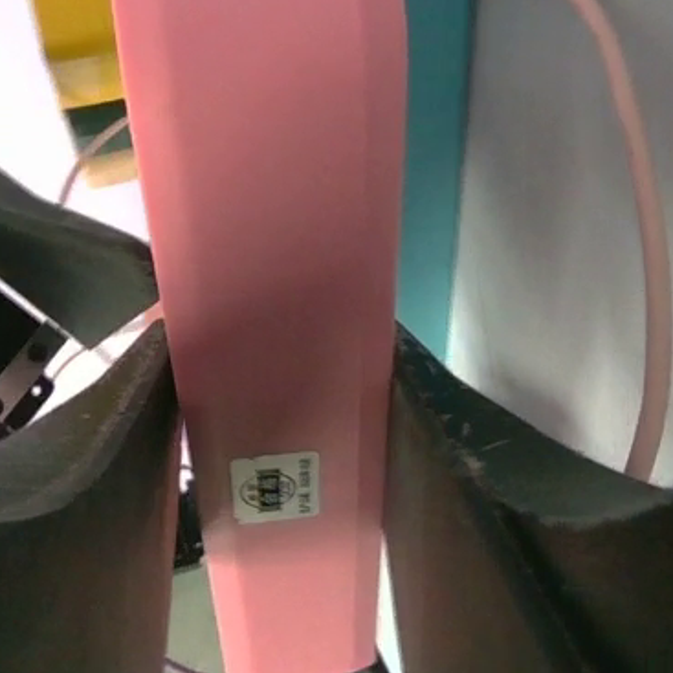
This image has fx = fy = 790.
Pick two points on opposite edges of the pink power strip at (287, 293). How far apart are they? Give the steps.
True size ~ 3.0 cm
Edges: (161, 309), (392, 280)
Size in pixels = sqrt((392 - 161)**2 + (309 - 280)**2) = 233 px
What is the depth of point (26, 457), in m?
0.080
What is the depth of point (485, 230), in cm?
18.5
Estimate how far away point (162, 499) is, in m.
0.103
